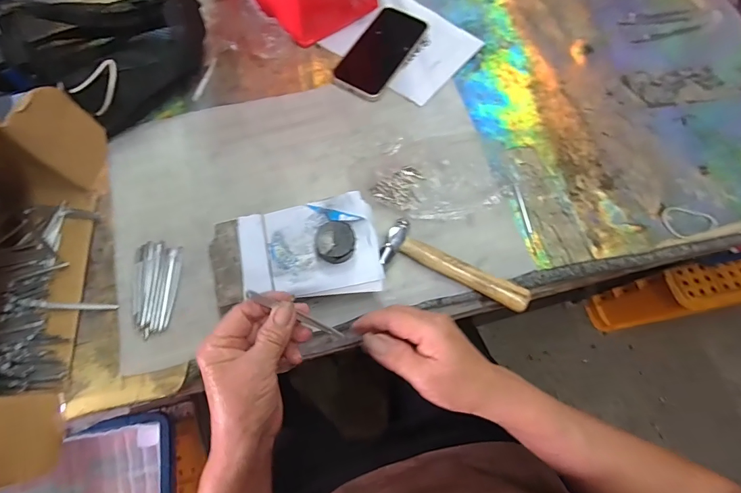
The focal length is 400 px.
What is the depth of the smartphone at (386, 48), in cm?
53.7
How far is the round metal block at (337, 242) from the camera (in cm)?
39.3
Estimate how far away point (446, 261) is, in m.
0.42
